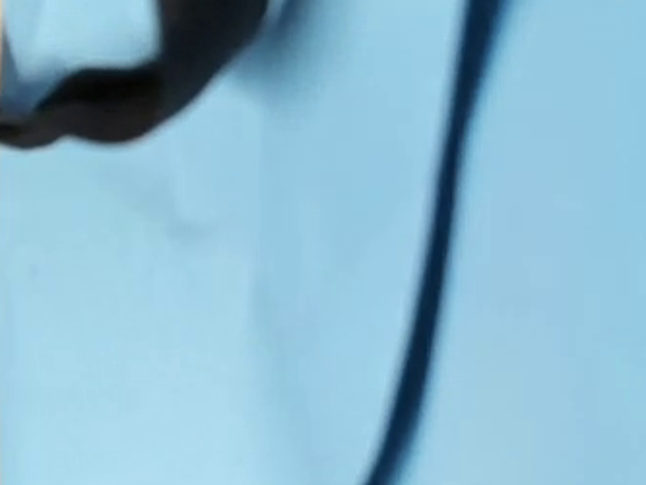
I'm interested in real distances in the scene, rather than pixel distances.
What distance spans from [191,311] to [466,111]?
0.225 ft

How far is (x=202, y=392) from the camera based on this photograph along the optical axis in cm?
16.9

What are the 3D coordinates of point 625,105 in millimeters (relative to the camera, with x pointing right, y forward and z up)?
(34, 108, 15)

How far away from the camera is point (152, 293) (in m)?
0.176

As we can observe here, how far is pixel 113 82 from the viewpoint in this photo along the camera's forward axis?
0.156 metres

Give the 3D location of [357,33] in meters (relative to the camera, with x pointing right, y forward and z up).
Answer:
(0.005, 0.135, 0.029)

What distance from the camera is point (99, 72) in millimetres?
157

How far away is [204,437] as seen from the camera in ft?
0.558

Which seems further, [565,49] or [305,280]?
[305,280]

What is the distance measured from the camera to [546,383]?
11.9 cm

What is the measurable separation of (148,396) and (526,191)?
0.295ft

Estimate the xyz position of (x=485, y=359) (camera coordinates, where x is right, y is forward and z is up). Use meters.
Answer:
(0.021, 0.125, -0.015)

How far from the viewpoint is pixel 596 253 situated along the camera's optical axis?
0.112 meters

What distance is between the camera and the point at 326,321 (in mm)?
147

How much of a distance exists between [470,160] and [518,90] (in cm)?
1.1

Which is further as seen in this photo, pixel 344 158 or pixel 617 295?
pixel 344 158

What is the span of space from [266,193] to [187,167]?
0.065 feet

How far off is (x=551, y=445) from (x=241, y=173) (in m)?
0.066

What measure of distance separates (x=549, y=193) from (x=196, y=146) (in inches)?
2.69

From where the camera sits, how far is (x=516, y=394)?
0.122 m
